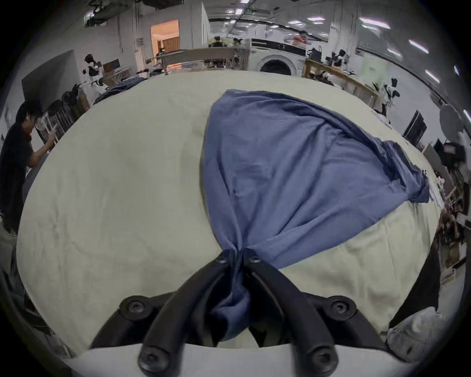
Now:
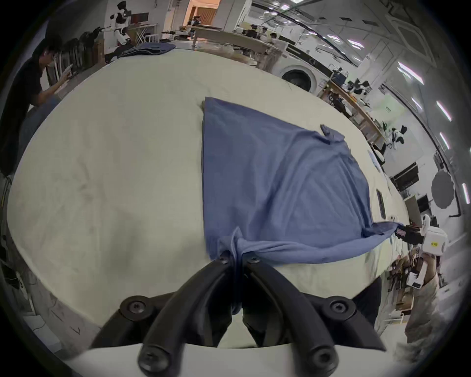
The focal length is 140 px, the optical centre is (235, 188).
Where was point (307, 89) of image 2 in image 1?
[288, 75]
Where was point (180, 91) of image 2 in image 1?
[142, 109]
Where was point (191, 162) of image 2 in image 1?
[144, 171]
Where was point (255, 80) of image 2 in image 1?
[225, 78]
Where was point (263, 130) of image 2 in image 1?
[237, 113]
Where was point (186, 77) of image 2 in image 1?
[150, 97]
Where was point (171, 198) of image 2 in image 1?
[120, 220]
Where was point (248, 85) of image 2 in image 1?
[216, 83]
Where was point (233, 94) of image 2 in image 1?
[199, 93]
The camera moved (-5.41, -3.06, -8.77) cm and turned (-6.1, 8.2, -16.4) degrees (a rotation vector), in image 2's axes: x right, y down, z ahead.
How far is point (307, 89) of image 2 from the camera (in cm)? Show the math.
Same point in image 1: (288, 75)
Lens distortion: too large to triangulate
Depth by eye ≈ 115.9 cm
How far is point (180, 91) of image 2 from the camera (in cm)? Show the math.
Same point in image 1: (142, 109)
Lens distortion: too large to triangulate
Depth by eye ≈ 29.9 cm
